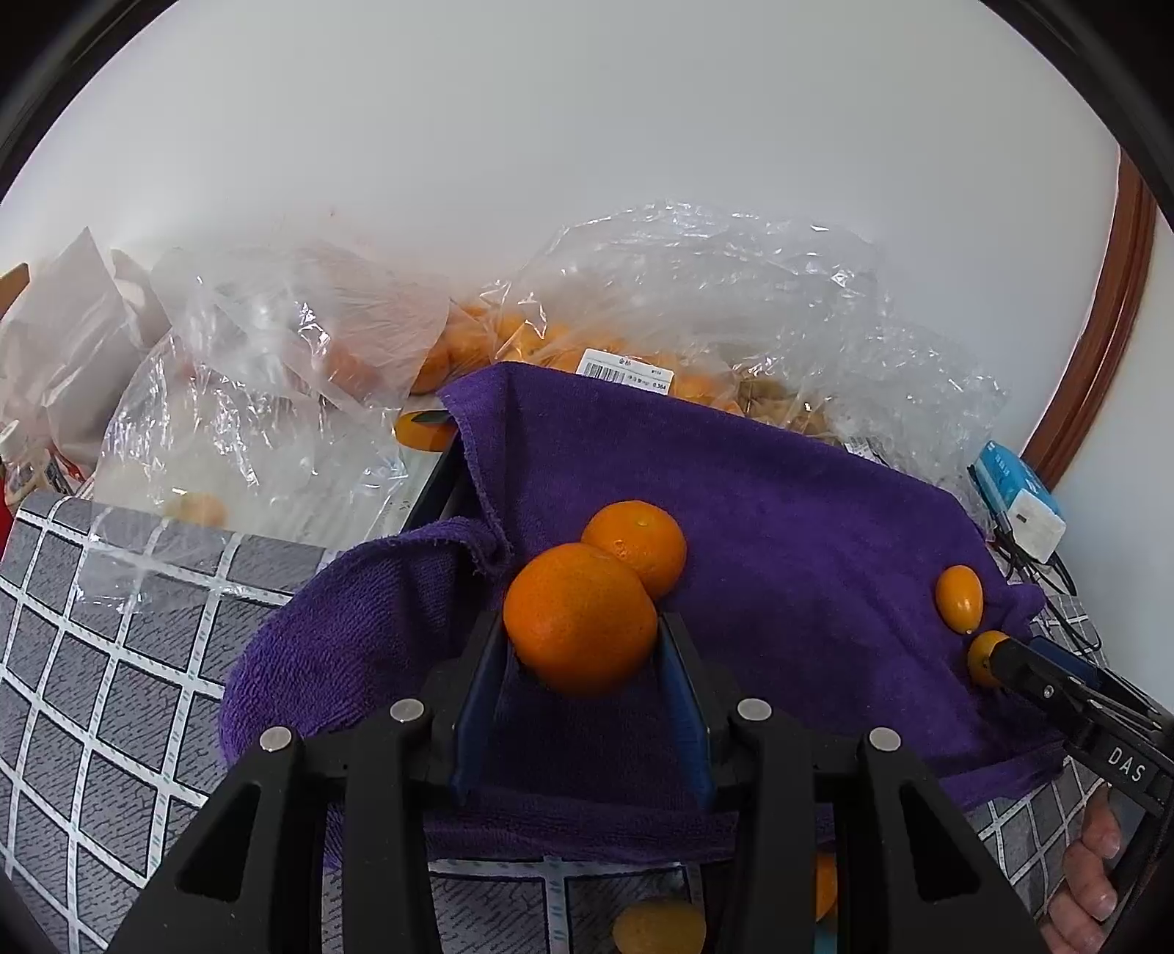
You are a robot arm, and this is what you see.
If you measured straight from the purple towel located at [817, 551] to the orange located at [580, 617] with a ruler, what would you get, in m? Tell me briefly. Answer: Somewhere around 0.172 m.
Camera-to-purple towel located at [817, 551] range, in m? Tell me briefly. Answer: The depth is 0.220 m.
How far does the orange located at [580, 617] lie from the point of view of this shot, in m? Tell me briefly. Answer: Somewhere near 0.104 m.
